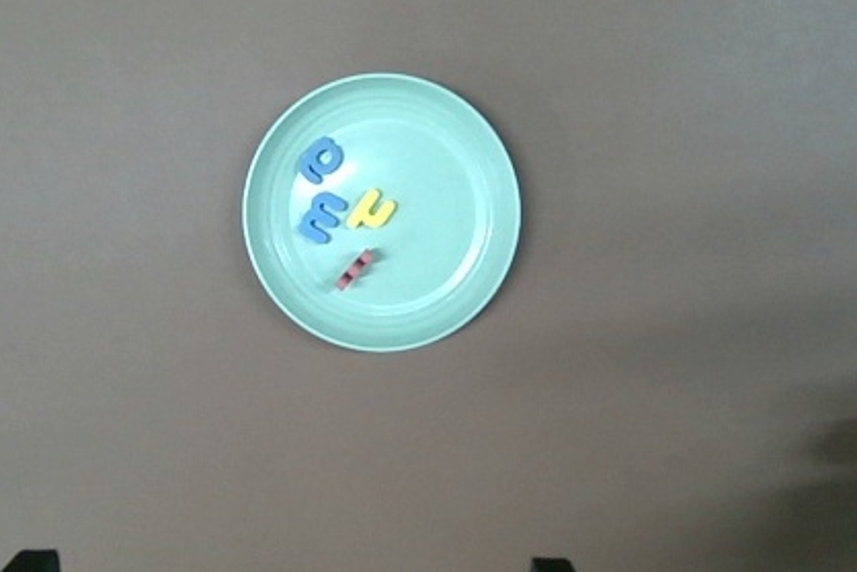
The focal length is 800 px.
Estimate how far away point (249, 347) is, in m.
0.620
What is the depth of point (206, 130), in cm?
60.0
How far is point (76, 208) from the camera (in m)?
0.619
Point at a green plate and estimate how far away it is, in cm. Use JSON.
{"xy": [452, 277], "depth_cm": 58.9}
